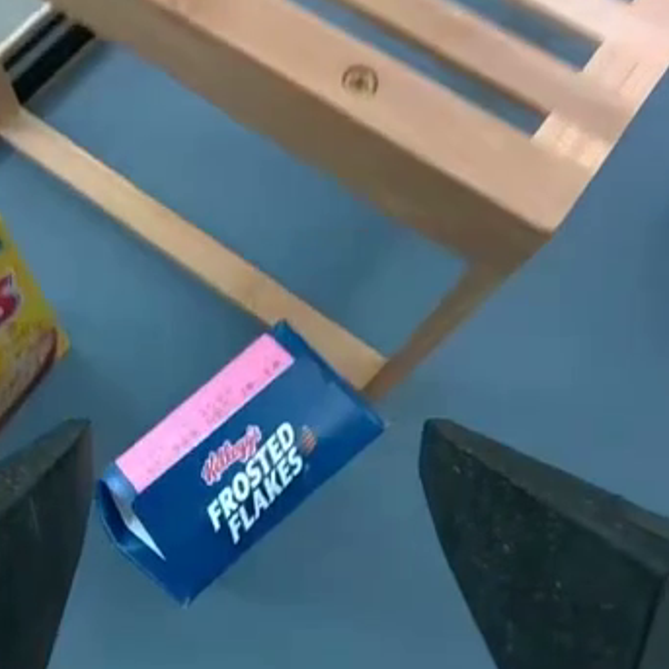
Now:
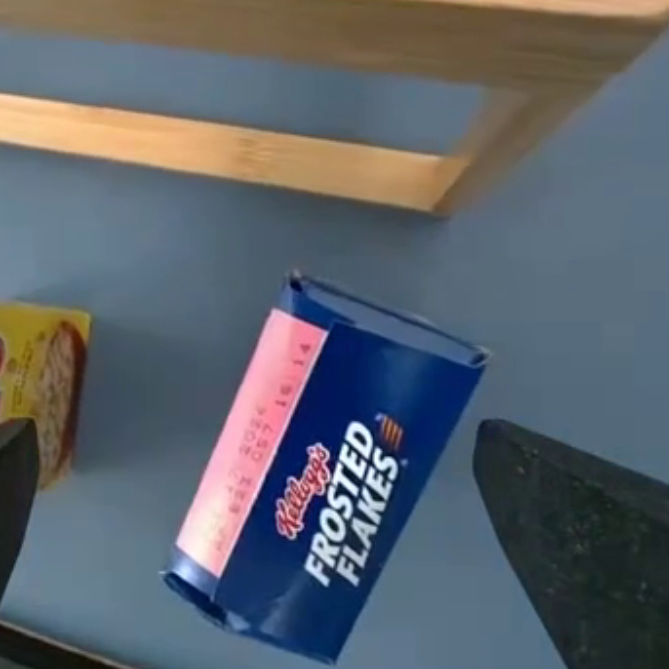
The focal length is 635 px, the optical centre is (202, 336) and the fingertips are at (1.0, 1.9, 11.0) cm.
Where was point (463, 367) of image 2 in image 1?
[372, 423]
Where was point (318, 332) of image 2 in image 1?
[288, 358]
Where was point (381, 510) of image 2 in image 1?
[277, 492]
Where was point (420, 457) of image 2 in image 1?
[319, 468]
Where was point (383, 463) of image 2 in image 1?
[293, 459]
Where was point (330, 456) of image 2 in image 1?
[260, 439]
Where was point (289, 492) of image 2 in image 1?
[221, 451]
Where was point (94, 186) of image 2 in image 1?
[131, 266]
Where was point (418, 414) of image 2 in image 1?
[331, 439]
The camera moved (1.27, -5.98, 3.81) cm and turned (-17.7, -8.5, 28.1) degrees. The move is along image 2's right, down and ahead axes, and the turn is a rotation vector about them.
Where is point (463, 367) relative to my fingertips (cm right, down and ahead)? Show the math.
Same point in image 1: (372, 423)
Lens distortion: small
Corrected for the turn = (372, 423) rotated by (17.7, 8.5, -28.1) degrees = (454, 109)
Shift in y = 109 - 367 = -258 px
Pixels from centre = 109 - 336 = -227 px
Depth = (focal length * move down - pixels from centre * move ahead) / shift = (635 * (-5.98) - (-227) * 3.81) / (-258) = (-3797.3 - (-864.87)) / (-258) = -2932.43 / (-258) = 11.4 cm
Right of the camera = (x - centre x) * depth / focal length = (463 - 202) * 11.4 / 635 = 4.7 cm
Down from the camera = (y - centre y) * depth / focal length = (367 - 336) * 11.4 / 635 = 0.6 cm
From the fingertips = (right, down, depth) - fingertips = (4.7, 0.6, 11.4) - (1.0, 1.9, 11.0) = (3.7, -1.3, 0.4) cm
Would closing now pinch that exact spot? maybe
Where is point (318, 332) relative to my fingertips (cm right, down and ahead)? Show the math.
Same point in image 1: (288, 358)
Lens distortion: small
Corrected for the turn = (288, 358) rotated by (17.7, 8.5, -28.1) degrees = (340, 91)
Shift in y = 91 - 332 = -241 px
Pixels from centre = 91 - 336 = -245 px
Depth = (focal length * move down - pixels from centre * move ahead) / shift = (635 * (-5.98) - (-245) * 3.81) / (-241) = (-3797.3 - (-933.45)) / (-241) = -2863.85 / (-241) = 11.9 cm
Right of the camera = (x - centre x) * depth / focal length = (318 - 202) * 11.9 / 635 = 2.2 cm
Down from the camera = (y - centre y) * depth / focal length = (332 - 336) * 11.9 / 635 = -0.1 cm
From the fingertips = (right, down, depth) - fingertips = (2.2, -0.1, 11.9) - (1.0, 1.9, 11.0) = (1.2, -2.0, 0.9) cm
Would closing now pinch that exact spot? no
